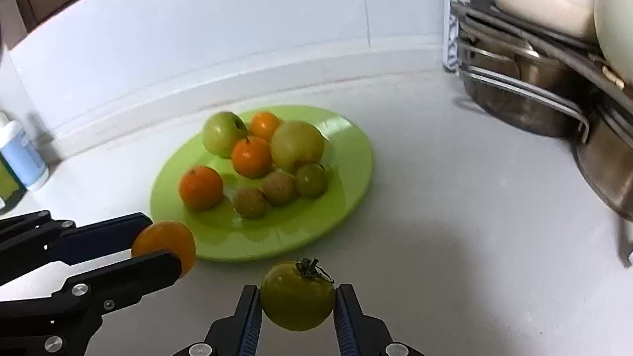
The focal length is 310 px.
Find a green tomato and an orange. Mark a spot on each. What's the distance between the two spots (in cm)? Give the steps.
Green tomato: at (297, 295), depth ~ 10.8 cm
Orange: at (167, 239), depth ~ 13.6 cm
Difference in the image plane ~ 6.4 cm
Depth difference = 13.6 - 10.8 = 2.8 cm
Straight-line distance = sqrt(difference in the image plane**2 + depth difference**2) = sqrt(6.4**2 + 2.8**2) = 7.0 cm
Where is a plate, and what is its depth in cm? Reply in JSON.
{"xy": [358, 162], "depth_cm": 26.8}
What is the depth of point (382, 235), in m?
0.233
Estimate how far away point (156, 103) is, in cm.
42.2
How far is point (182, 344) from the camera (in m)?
0.193
